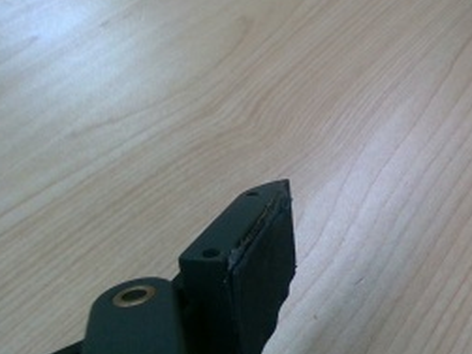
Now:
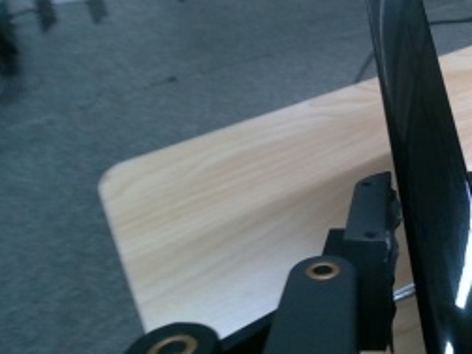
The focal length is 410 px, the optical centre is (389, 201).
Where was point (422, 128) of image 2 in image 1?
moved
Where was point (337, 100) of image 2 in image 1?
out of view
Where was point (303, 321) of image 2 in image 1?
on the gripper
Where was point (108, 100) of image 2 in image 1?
out of view
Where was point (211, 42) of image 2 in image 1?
out of view
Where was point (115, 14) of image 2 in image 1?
out of view
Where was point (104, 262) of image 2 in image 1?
out of view
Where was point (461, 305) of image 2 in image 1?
moved
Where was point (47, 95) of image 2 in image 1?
out of view
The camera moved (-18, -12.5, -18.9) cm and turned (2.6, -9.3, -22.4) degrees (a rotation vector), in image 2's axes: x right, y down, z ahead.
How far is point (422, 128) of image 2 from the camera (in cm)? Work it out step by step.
In image 1: it moved, so can't triangulate
Depth ≈ 10.0 cm
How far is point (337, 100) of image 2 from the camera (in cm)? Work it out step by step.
In image 1: out of view, so can't triangulate
Depth ≈ 43.6 cm
